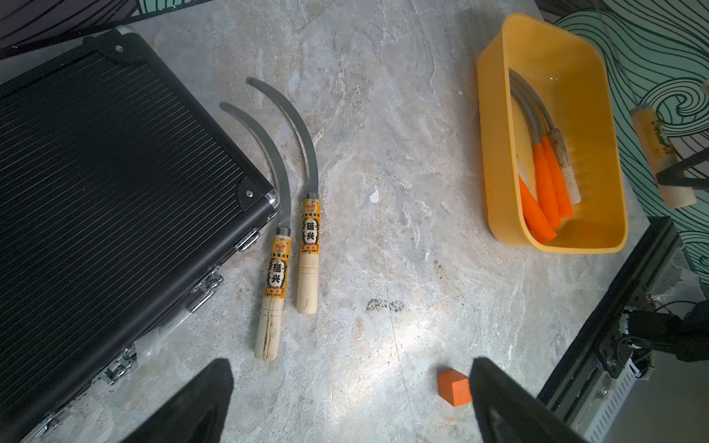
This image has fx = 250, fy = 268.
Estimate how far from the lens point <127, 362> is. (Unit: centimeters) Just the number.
21.3
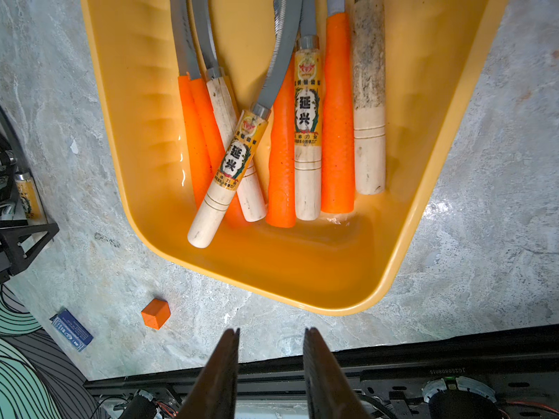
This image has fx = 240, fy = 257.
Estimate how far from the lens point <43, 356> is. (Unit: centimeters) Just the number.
60.8
